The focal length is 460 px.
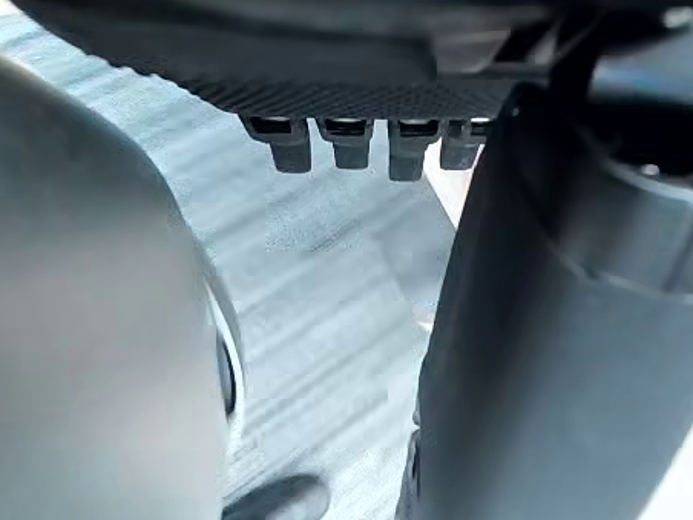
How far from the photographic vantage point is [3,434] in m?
0.075

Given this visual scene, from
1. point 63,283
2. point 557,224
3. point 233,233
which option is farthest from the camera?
point 233,233

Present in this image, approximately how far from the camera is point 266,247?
1.960ft

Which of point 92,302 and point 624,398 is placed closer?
point 624,398

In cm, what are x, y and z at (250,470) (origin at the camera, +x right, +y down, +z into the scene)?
(-11.7, 25.8, 58.4)

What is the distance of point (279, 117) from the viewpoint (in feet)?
0.311

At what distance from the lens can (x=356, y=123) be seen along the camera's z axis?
0.373 ft

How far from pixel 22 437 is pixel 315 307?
0.534 metres

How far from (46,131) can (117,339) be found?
0.052m

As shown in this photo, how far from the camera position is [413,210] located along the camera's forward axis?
0.653 m

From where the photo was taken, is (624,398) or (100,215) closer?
(624,398)

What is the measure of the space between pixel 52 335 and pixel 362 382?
0.557 m

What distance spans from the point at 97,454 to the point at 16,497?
0.024 metres

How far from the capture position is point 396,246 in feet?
2.116

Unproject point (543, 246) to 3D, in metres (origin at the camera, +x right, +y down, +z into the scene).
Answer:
(0.019, -0.001, 0.044)

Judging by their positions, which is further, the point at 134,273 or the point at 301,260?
the point at 301,260

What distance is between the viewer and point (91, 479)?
0.098 meters

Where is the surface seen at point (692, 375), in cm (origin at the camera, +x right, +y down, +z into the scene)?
(3.5, 1.2, 4.5)

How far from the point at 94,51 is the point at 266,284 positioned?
21.42 inches

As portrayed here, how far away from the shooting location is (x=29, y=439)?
81mm

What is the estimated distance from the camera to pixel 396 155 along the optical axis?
134 millimetres

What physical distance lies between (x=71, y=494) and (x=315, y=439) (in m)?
0.550

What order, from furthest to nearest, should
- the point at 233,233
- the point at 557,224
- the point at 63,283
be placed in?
the point at 233,233
the point at 63,283
the point at 557,224
